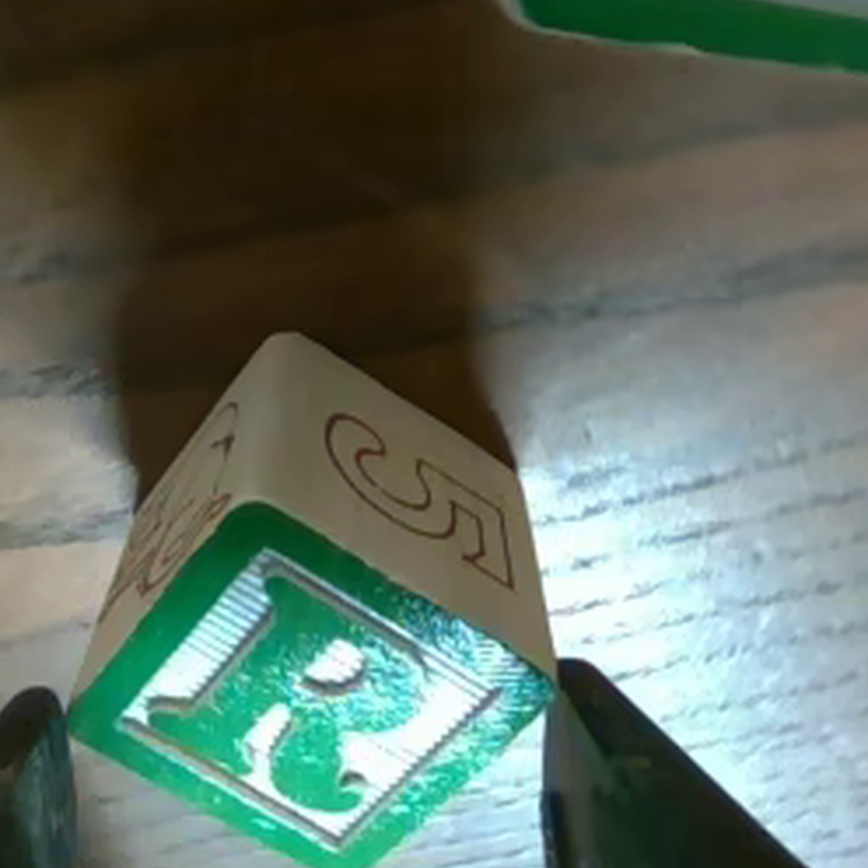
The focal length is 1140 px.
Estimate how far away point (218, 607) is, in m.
0.088
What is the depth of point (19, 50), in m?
0.101
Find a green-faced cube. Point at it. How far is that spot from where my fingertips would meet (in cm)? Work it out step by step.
Where the fingertips would meet: at (280, 778), depth ≈ 9.5 cm
Green-faced cube: at (320, 663), depth ≈ 9.0 cm
Forward = object depth - fingertip depth = 9.0 - 9.5 = -0.5 cm
Right of the fingertips ≈ 0.3 cm
Down from the fingertips ≈ -1.1 cm
Distance = √(forward² + right² + down²) = √((-0.5)² + 0.3² + (-1.1)²) = 1.2 cm
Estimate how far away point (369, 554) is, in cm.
8.8
